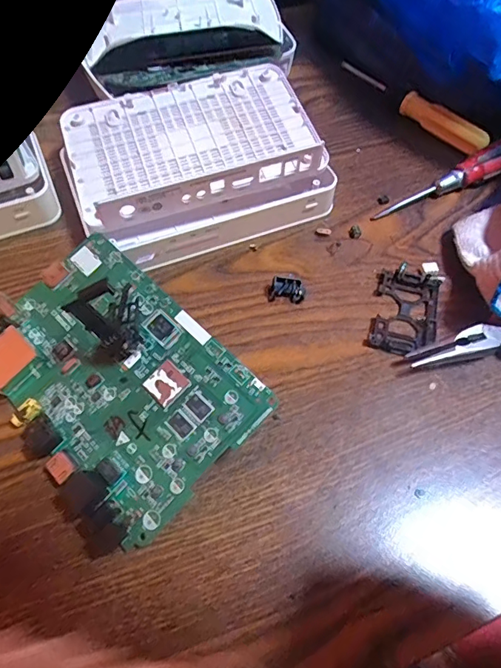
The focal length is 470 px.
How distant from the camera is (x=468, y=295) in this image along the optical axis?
0.315 meters

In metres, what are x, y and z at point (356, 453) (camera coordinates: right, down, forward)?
(0.059, 0.066, 0.259)

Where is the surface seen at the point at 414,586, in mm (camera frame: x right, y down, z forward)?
(78, 120, 223)

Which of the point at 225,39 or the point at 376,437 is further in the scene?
the point at 225,39

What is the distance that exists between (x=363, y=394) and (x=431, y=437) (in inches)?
1.73

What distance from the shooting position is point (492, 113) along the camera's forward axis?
0.386 metres

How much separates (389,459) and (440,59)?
0.306 metres

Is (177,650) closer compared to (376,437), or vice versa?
(177,650)

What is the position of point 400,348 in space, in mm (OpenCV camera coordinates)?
(93, 9, 288)

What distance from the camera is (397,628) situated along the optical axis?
21.5 cm

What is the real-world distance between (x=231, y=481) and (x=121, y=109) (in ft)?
0.941

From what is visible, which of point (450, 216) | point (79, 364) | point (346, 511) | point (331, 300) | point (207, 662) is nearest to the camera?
point (207, 662)

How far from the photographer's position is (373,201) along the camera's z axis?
359 mm

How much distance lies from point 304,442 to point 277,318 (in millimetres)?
83

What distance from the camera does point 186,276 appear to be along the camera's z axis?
1.043 ft

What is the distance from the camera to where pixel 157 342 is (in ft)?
0.865

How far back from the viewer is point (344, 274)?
0.323 meters

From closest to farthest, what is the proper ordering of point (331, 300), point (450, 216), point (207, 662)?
point (207, 662) → point (331, 300) → point (450, 216)

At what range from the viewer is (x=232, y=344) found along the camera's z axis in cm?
29.3

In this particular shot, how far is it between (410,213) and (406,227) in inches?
0.51

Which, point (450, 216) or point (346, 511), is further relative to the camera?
point (450, 216)

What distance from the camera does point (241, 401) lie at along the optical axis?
244 millimetres

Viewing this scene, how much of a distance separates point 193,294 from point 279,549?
16.4 centimetres
